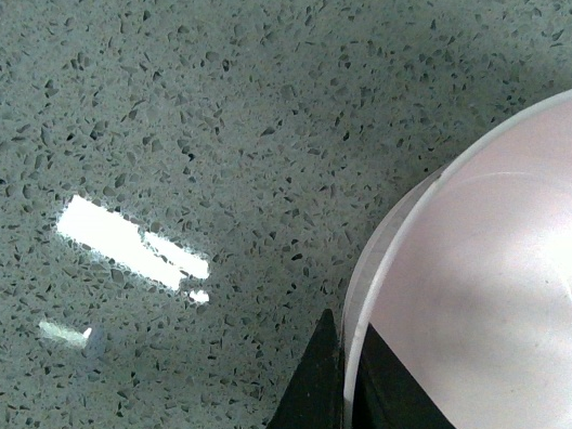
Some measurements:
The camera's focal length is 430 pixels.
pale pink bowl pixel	<510, 295>
